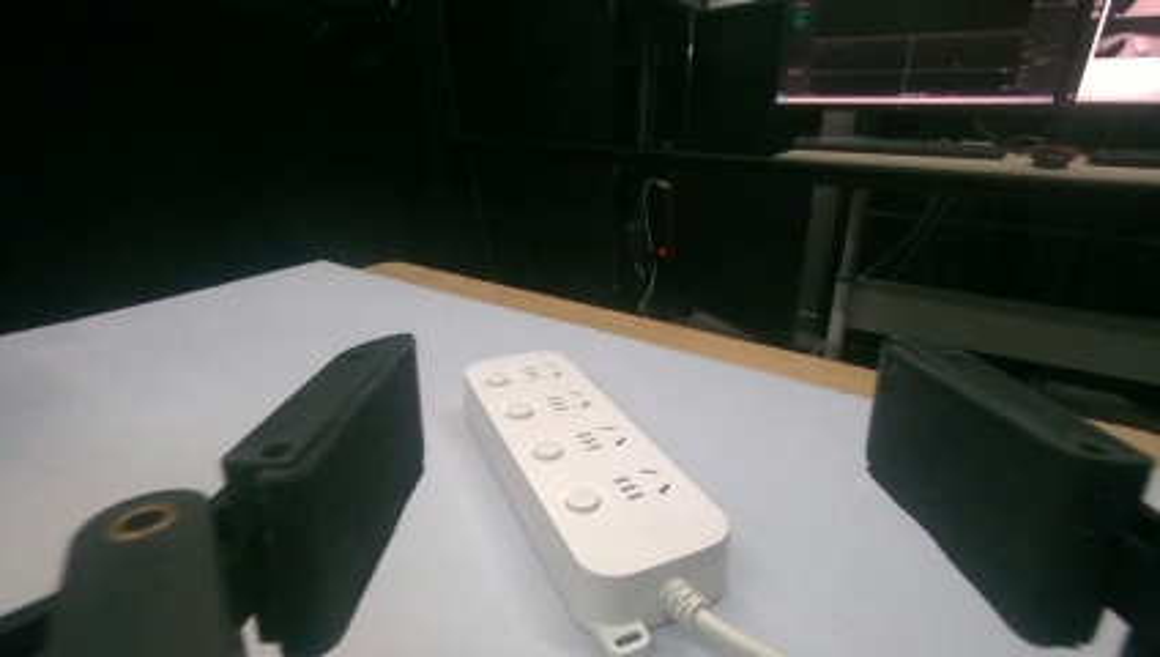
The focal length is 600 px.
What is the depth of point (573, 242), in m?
1.740
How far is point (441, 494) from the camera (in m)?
0.309
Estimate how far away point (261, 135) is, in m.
1.050
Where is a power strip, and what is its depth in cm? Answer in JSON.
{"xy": [595, 485], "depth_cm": 26.9}
